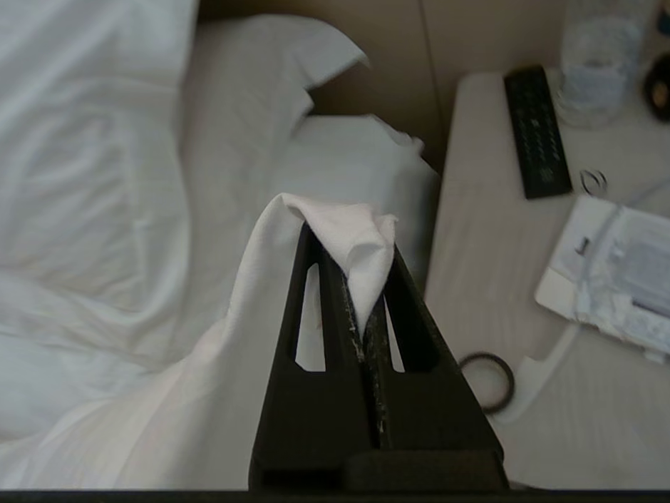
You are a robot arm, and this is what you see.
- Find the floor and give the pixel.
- I don't see the floor anywhere in the frame.
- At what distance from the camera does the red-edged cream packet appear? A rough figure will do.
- No red-edged cream packet in view, so I can't say.
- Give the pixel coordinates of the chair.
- I can't spot any chair.
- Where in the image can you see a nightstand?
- (497, 278)
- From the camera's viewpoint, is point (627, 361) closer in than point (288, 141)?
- Yes.
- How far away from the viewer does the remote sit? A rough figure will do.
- About 55 cm.
